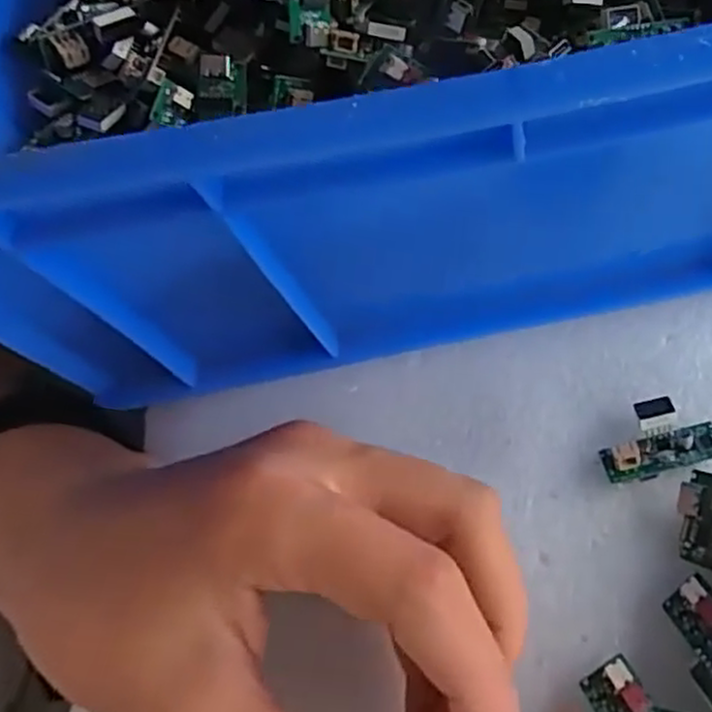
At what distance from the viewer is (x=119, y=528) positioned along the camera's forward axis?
0.200 meters

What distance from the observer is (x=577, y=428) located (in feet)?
0.759

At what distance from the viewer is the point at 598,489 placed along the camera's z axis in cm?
22.4

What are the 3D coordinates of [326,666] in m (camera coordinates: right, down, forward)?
(-0.003, 0.078, 0.207)

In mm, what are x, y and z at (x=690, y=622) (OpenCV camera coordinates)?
(93, 72, 195)

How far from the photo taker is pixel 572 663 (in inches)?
8.19

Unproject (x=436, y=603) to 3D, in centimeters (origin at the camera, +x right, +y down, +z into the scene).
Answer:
(2.0, 5.1, 16.2)

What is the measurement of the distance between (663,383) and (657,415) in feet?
0.055

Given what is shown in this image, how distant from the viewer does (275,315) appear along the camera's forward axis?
23.7cm

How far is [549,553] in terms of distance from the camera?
22.0cm

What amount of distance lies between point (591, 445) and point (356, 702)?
0.097 meters

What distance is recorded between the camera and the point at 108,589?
0.661ft

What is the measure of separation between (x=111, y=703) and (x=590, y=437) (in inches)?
5.71

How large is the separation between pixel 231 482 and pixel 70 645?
0.067 m

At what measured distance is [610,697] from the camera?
0.196 m

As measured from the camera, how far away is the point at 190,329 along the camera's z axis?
0.808 ft

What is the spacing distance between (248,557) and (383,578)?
0.102 ft
